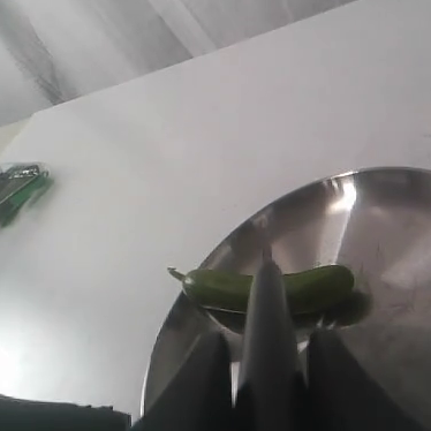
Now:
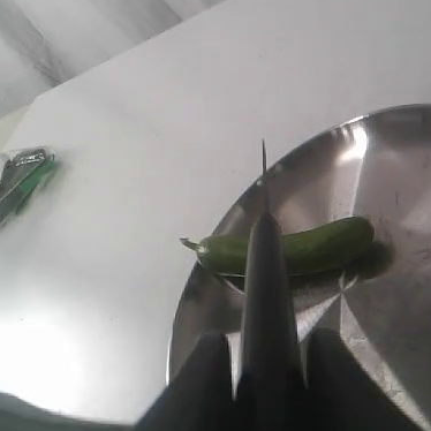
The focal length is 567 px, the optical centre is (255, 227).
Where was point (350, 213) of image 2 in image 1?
[334, 261]
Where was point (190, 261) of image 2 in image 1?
[175, 290]
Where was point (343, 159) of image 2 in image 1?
[332, 210]
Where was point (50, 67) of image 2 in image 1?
[51, 83]
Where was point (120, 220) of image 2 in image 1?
[108, 243]
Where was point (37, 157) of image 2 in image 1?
[31, 172]
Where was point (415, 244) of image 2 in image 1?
[391, 298]
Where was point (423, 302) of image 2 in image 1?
[394, 353]
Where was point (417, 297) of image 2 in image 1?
[389, 348]
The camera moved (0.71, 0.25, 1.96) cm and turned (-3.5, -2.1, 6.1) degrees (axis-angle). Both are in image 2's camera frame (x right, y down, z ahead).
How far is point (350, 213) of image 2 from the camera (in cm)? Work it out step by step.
Match in image 1: (334, 261)
Lens distortion: small
Corrected for the turn = (334, 261) rotated by (3.5, 2.1, -6.1) degrees = (356, 217)
Parallax in x = 356 - 350 = 6 px, too small to triangulate
Depth ≈ 37.9 cm
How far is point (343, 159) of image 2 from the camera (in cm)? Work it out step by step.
Match in image 1: (332, 210)
Lens distortion: small
Corrected for the turn = (332, 210) rotated by (3.5, 2.1, -6.1) degrees = (349, 166)
Parallax in y = 166 - 159 = 7 px, too small to triangulate
Depth ≈ 40.7 cm
